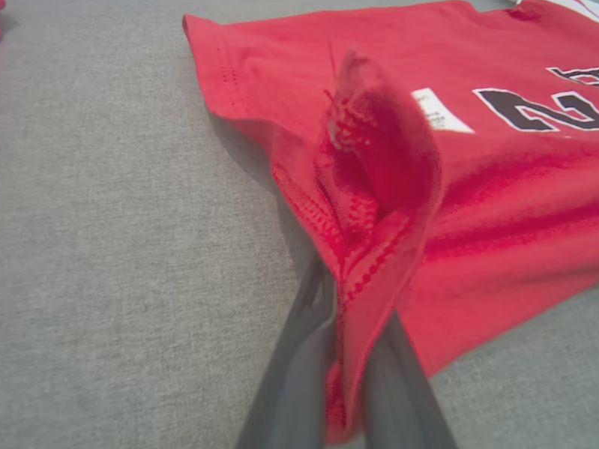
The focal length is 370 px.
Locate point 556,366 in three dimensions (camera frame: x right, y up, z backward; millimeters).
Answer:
(95, -53, -123)

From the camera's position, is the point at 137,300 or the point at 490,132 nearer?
the point at 137,300

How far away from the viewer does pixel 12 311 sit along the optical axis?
13.5 cm

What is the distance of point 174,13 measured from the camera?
0.892 ft

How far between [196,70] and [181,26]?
0.251 ft

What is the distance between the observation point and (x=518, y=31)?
0.843 ft

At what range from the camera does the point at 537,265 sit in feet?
0.432

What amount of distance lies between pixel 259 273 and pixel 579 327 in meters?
0.127

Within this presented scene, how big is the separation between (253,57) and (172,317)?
15.0 centimetres

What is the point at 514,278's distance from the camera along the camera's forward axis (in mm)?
130

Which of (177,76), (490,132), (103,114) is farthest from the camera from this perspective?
(177,76)

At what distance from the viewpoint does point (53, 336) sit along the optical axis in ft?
0.426

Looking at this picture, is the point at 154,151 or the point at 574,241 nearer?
the point at 574,241

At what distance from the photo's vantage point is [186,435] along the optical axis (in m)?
0.114

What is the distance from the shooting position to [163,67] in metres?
0.222

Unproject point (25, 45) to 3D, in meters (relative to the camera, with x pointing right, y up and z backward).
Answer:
(-0.166, 0.109, -0.242)

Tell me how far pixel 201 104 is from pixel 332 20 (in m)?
0.110

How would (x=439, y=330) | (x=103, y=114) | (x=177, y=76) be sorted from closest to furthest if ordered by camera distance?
(x=439, y=330), (x=103, y=114), (x=177, y=76)

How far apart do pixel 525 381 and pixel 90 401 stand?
0.145 metres

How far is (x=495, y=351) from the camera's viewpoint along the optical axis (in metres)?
0.126

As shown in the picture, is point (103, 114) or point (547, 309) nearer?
point (547, 309)

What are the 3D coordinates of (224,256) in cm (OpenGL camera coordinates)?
(-2.8, -1.2, -14.6)

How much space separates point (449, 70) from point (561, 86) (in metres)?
0.071
